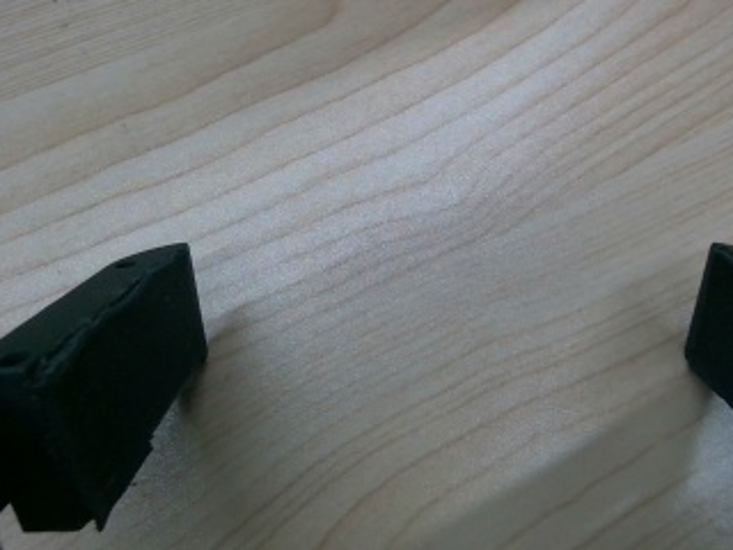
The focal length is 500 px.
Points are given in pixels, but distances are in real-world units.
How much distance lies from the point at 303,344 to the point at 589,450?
0.189ft

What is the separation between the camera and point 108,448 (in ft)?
0.215

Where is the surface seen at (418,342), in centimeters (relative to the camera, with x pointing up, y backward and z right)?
(-1.3, -9.8, 1.0)

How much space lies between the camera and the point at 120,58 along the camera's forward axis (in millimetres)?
131

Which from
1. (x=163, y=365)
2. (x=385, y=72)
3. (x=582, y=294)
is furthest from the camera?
(x=385, y=72)

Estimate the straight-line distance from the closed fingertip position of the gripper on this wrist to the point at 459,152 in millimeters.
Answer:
31

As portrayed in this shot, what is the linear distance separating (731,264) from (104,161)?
12.8 cm

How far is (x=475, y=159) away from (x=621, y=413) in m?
0.062

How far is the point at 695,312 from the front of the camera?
80 millimetres

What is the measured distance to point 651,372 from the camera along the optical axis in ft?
0.302

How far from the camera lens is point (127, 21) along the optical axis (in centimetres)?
13.6

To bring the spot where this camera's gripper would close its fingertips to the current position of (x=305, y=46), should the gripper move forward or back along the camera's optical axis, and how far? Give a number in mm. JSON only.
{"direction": "forward", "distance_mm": 19}

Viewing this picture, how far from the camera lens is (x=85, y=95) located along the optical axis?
12.8 centimetres

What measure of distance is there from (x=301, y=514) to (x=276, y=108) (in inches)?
3.52

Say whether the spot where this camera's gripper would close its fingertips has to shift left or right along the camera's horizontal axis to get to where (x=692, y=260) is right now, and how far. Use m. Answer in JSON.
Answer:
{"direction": "right", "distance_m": 0.050}

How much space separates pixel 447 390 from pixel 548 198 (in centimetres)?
4.9

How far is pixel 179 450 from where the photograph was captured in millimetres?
94

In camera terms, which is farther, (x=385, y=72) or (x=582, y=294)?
(x=385, y=72)

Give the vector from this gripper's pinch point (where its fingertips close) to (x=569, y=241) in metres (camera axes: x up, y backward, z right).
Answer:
(0.009, 0.006, 0.024)

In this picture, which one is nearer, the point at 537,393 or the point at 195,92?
the point at 537,393

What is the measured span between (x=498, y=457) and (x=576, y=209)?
5.6 centimetres

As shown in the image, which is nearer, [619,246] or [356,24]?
[619,246]

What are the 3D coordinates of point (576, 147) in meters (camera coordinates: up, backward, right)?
(0.030, -0.113, 0.049)

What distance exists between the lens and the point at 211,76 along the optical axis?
127 millimetres

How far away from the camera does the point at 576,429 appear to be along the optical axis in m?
0.089

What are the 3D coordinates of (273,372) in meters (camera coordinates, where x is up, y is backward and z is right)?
(-0.019, -0.098, -0.018)

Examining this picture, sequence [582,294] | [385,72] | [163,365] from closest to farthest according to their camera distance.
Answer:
[163,365]
[582,294]
[385,72]
